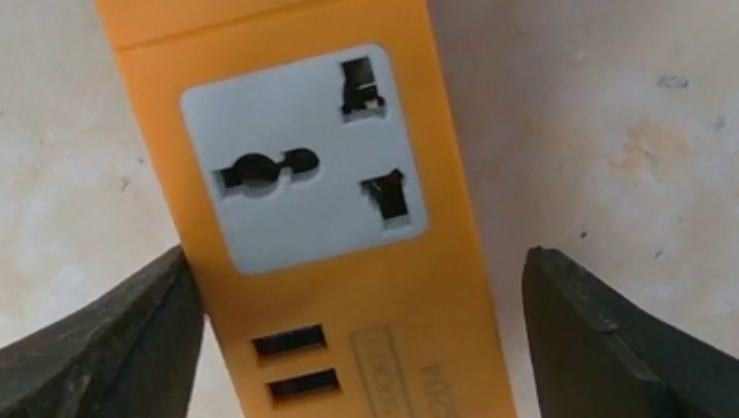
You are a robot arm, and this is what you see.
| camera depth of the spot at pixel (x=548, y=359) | 13cm. |
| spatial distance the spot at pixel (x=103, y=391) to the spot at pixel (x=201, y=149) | 5cm. |
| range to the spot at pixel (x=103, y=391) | 10cm. |
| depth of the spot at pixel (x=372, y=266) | 14cm. |
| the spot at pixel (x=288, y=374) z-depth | 15cm. |
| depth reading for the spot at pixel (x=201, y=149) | 13cm. |
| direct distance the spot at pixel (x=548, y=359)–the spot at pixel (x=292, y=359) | 5cm. |
